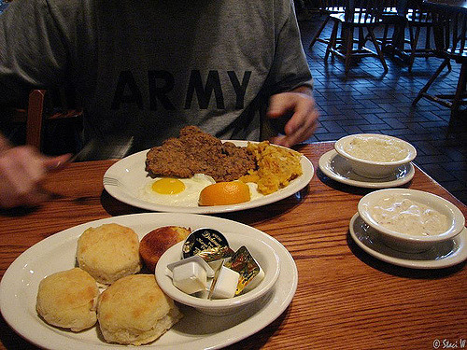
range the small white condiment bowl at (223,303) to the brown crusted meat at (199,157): 0.349 m.
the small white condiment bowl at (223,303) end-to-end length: 0.120 m.
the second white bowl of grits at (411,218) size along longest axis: 0.124 m.
